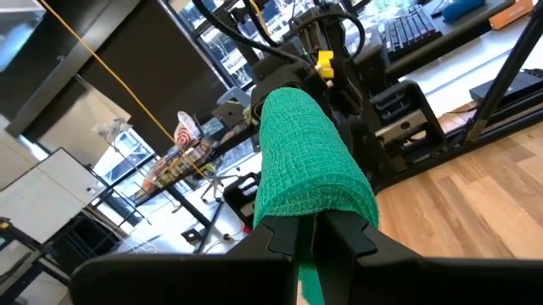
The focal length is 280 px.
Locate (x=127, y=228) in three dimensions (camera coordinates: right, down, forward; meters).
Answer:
(-2.433, 1.213, 4.524)

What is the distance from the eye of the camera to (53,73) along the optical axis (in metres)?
3.371

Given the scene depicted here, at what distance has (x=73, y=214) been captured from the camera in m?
3.733

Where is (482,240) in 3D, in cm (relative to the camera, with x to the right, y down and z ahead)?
(33.2, 13.5, 43.2)

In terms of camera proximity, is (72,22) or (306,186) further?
(72,22)

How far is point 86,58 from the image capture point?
3289 millimetres

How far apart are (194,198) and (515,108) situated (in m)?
3.698

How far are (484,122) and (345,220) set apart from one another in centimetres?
63.3

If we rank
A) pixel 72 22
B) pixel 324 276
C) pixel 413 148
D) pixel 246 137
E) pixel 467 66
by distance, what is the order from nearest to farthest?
pixel 324 276 < pixel 413 148 < pixel 246 137 < pixel 467 66 < pixel 72 22

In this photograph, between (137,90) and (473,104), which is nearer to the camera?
(473,104)

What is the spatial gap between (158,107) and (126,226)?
2.241m

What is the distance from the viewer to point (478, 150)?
1.876 feet

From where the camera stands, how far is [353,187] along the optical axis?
87 mm

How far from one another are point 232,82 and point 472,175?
3.219 m

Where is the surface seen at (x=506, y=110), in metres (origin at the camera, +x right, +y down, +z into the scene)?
(0.491, -0.095, 0.570)

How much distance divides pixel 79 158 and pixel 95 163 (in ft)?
0.746

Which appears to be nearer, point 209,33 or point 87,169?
point 209,33

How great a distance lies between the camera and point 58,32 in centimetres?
316.6

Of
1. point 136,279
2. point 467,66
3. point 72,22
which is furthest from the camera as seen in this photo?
point 72,22

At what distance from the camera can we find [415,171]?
62.8 centimetres

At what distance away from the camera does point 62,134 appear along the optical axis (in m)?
3.736

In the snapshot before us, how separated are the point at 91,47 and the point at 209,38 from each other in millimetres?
1419

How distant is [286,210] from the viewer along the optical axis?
3.24 inches
